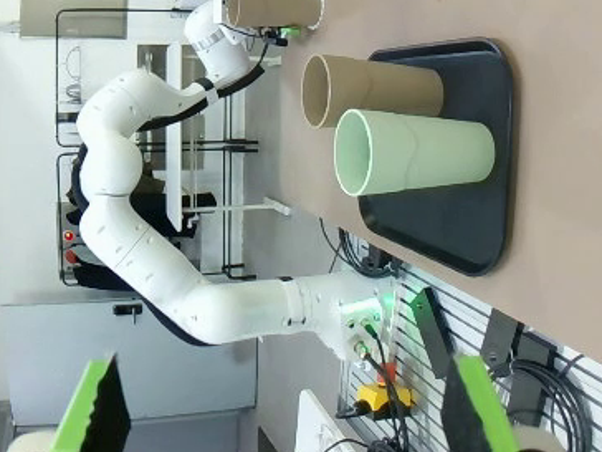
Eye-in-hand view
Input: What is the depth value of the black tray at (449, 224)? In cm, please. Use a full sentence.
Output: The camera sees the black tray at (449, 224) at a depth of 69.4 centimeters.
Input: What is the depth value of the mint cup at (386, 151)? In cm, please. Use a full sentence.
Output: The camera sees the mint cup at (386, 151) at a depth of 55.0 centimeters.
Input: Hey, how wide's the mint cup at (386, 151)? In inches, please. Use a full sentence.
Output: Width-wise, the mint cup at (386, 151) comes in at 2.8 inches.
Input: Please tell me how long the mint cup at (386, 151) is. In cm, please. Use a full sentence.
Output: The longest measurement of the mint cup at (386, 151) is around 17.4 centimeters.
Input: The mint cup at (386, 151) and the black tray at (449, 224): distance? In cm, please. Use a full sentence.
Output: The actual distance between the mint cup at (386, 151) and the black tray at (449, 224) is close to 19.9 centimeters.
